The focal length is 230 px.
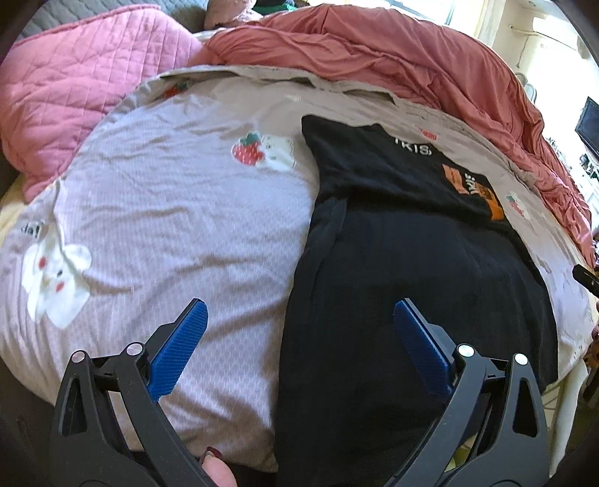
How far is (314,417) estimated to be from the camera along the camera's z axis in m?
0.10

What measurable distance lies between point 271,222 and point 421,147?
13.27 inches

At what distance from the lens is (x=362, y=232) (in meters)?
0.20

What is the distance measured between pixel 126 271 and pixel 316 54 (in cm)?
62.8

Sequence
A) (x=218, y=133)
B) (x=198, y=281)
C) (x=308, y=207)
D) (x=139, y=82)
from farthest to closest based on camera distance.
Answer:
1. (x=139, y=82)
2. (x=218, y=133)
3. (x=308, y=207)
4. (x=198, y=281)

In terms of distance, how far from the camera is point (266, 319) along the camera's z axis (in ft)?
0.49

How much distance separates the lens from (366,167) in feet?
0.83

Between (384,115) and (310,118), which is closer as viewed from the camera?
(310,118)

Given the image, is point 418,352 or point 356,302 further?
point 356,302

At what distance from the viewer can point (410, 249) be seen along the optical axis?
0.20 m

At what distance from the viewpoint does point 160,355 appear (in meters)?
0.06

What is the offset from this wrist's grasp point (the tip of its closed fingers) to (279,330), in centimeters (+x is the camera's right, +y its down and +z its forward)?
(-1.3, 2.6, 1.5)

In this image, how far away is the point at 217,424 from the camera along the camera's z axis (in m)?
0.09

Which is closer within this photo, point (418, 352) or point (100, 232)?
point (418, 352)

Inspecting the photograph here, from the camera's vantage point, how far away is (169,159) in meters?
0.24

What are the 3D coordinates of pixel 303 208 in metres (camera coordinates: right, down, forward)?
(0.005, -0.030, 0.225)

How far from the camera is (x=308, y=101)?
16.13 inches

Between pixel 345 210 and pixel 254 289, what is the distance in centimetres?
11.3

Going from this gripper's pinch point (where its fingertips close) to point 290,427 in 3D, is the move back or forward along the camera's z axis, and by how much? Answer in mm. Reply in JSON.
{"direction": "back", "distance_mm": 34}

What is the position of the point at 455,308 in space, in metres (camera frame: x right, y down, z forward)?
(0.139, 0.061, 0.164)

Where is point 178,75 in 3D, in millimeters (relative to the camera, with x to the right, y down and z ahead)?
(-257, -347, 348)

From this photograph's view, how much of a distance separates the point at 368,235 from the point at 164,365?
0.18m

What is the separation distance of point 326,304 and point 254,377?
0.07m

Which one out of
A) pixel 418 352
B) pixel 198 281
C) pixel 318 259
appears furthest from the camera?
pixel 318 259

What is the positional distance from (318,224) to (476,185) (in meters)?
0.34

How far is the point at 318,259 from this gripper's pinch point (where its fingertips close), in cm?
4.8

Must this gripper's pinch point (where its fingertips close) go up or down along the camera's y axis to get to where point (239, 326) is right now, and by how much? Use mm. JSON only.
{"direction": "down", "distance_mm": 23}
